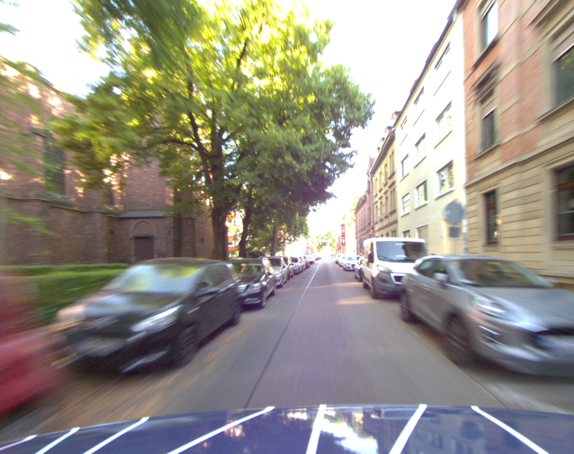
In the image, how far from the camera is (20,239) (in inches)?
779

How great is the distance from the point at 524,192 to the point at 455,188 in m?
4.70

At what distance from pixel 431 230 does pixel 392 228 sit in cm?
1017

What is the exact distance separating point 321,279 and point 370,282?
28.5 ft

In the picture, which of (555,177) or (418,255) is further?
(418,255)

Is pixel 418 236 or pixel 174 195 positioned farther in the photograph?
pixel 174 195

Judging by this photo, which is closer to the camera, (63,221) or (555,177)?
(555,177)

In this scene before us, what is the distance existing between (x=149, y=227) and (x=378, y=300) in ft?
78.9

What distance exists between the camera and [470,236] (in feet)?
37.5

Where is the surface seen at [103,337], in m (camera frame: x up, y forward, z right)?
(-1.37, 3.84, -2.22)

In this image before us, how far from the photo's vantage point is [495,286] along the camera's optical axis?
4981 millimetres

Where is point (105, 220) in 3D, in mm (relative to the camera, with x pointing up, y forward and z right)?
(306, 25283, -13813)

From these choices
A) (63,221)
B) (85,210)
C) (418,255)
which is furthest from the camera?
(85,210)

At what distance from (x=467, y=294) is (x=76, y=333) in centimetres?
518

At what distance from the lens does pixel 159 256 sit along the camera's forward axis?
2792cm

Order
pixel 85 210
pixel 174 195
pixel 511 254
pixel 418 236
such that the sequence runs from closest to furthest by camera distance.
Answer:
pixel 511 254, pixel 418 236, pixel 85 210, pixel 174 195

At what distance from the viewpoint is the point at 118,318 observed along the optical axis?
13.4 feet

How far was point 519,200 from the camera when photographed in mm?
8462

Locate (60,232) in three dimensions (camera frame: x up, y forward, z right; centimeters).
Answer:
(-56, 2268, -1533)

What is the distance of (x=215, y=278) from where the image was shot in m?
5.90

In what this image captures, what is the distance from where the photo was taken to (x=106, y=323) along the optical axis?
4.03m

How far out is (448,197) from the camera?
13763mm

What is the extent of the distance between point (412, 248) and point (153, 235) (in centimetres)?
2356
